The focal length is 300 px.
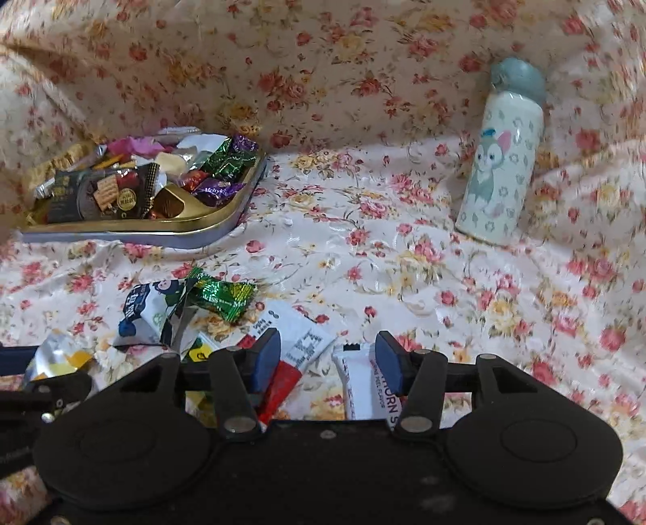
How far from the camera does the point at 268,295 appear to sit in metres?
0.208

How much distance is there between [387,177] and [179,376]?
13.14 inches

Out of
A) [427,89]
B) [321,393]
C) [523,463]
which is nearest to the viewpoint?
[523,463]

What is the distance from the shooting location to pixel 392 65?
25.9cm

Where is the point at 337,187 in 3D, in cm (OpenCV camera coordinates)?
(0.8, -8.7, 33.0)

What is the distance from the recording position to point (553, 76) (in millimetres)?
207

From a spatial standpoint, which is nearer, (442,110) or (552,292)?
(552,292)

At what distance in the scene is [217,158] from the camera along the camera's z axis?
0.864ft

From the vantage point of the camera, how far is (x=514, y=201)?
24.8 centimetres

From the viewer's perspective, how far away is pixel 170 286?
0.560 ft

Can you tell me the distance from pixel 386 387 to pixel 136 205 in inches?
9.56

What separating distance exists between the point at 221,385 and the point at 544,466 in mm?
78

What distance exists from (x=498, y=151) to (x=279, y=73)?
9.46 inches

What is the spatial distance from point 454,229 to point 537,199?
113 mm

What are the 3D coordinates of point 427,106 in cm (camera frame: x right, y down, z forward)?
(11.1, -18.2, 29.9)

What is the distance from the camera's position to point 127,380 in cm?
6.6

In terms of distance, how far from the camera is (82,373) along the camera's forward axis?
0.138 metres

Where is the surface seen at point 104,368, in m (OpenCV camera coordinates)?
(-0.148, 0.068, 0.148)

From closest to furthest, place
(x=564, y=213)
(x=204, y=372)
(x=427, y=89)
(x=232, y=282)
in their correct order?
(x=204, y=372), (x=232, y=282), (x=564, y=213), (x=427, y=89)

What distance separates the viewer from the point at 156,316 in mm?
154

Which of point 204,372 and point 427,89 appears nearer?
point 204,372

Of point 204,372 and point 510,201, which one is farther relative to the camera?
point 510,201

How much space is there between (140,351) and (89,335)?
0.051 meters
